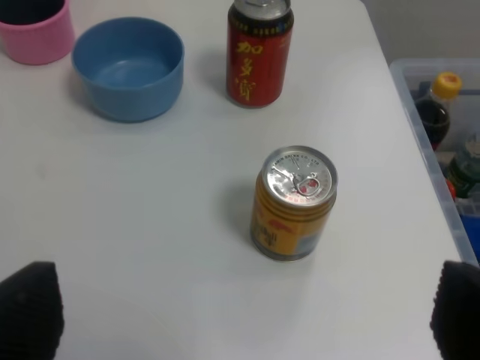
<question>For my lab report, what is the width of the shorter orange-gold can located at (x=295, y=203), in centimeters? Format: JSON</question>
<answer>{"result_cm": 6.2}</answer>
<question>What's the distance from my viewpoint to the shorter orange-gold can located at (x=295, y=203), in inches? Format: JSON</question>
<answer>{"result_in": 13.1}</answer>
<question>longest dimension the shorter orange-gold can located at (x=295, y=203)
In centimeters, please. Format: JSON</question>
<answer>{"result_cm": 10.2}</answer>
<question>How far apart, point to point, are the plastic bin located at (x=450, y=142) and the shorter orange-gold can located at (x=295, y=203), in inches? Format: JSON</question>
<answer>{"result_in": 17.5}</answer>
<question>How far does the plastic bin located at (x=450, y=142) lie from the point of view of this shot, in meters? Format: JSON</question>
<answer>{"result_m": 0.676}</answer>
